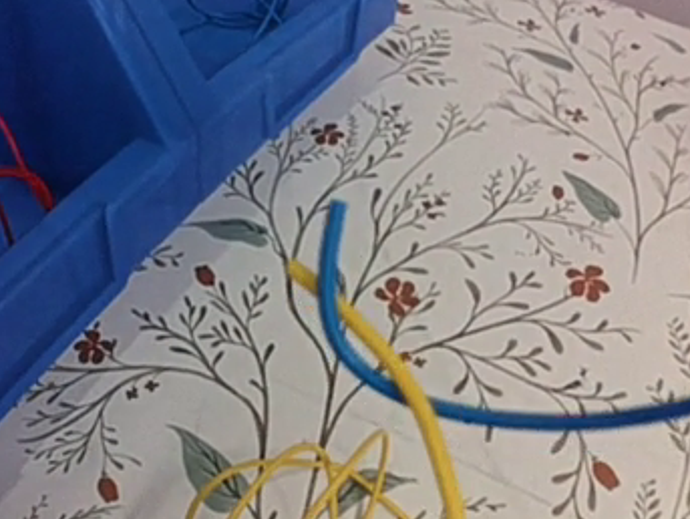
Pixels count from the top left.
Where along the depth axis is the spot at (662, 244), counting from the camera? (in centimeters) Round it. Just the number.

27

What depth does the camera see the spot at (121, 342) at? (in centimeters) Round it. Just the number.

22

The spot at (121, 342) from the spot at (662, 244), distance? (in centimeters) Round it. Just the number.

22

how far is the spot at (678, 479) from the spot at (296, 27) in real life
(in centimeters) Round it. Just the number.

21

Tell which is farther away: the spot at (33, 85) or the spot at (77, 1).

spot at (33, 85)

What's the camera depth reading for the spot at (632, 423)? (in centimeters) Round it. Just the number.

21

